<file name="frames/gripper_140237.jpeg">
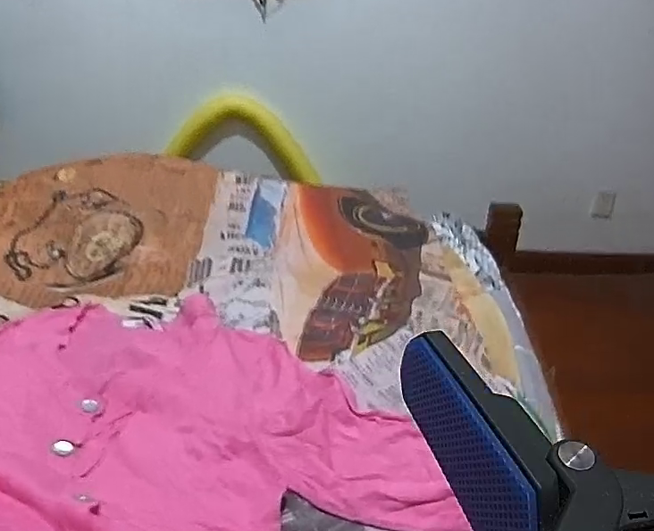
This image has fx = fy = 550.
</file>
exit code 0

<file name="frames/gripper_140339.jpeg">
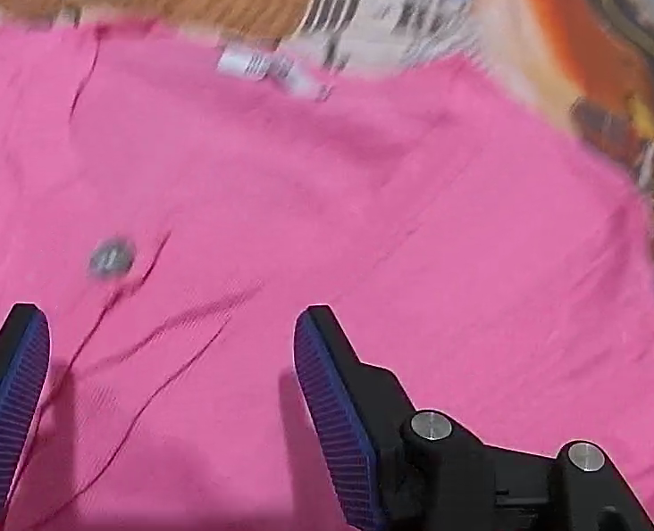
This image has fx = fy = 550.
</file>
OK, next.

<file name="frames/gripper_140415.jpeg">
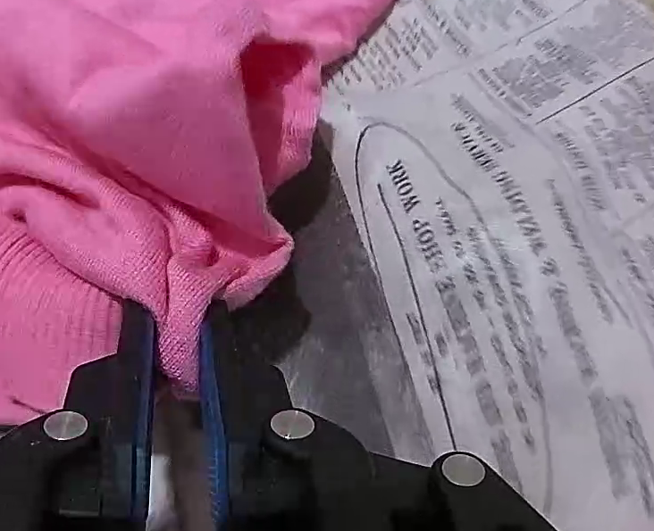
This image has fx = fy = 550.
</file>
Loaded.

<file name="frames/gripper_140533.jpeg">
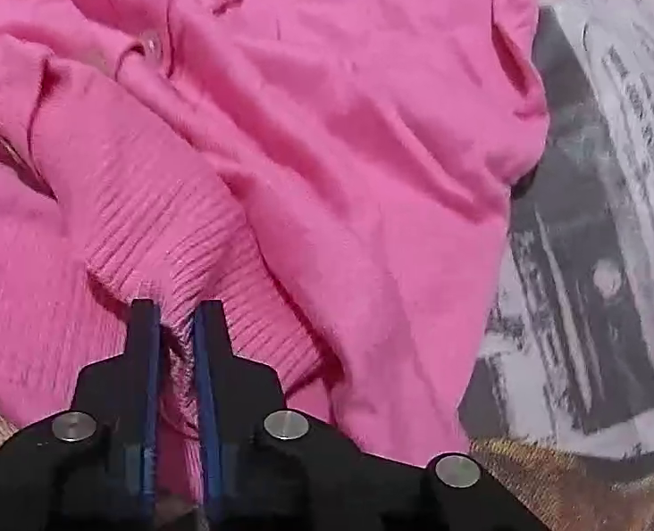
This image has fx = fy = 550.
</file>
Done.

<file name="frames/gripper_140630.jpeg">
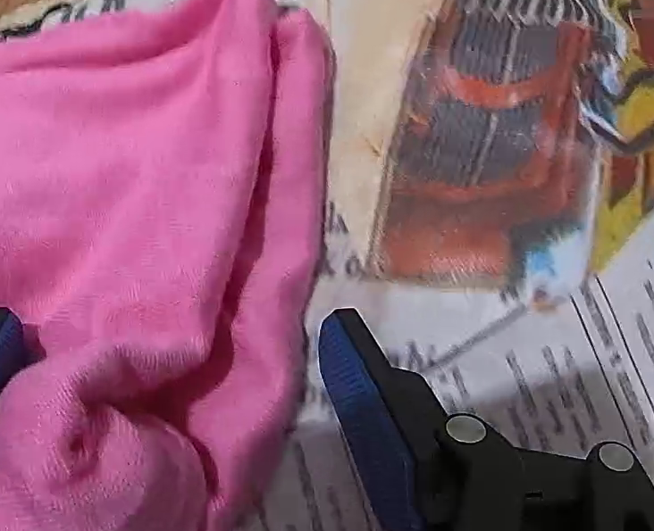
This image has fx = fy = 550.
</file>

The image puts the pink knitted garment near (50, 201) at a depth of 4.4 in.
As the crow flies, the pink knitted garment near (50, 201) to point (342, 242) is 2.7 in.
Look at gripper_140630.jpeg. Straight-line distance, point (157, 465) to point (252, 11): 4.6 in.
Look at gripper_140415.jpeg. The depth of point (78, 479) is 2.7 in.
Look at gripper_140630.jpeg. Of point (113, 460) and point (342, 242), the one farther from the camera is point (342, 242).
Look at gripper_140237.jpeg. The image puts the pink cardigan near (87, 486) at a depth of 13.5 in.
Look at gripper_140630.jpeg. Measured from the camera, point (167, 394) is 4.1 in away.
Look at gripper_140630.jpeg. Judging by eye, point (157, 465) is 3.3 in from the camera.
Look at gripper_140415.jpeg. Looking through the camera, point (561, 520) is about 5.1 in away.
